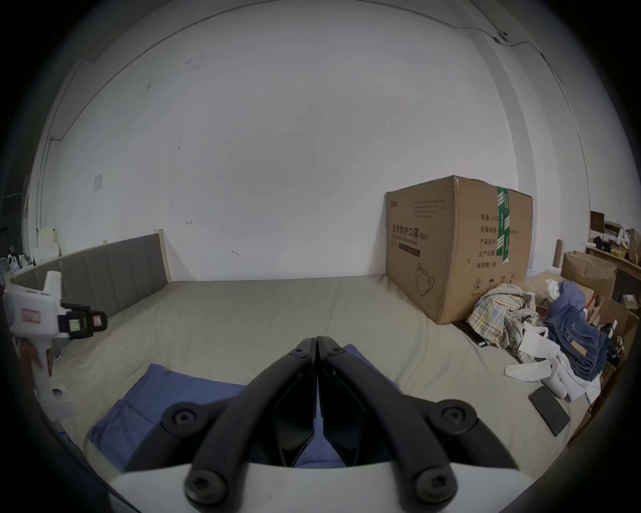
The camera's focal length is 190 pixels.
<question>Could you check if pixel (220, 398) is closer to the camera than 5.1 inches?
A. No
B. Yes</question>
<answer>A</answer>
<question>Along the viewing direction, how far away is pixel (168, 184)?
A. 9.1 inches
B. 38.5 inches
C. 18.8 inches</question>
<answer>B</answer>
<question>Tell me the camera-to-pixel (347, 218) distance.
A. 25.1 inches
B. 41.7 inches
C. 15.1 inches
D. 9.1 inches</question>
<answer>B</answer>
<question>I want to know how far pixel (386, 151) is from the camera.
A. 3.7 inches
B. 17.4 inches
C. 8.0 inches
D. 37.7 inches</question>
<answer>D</answer>
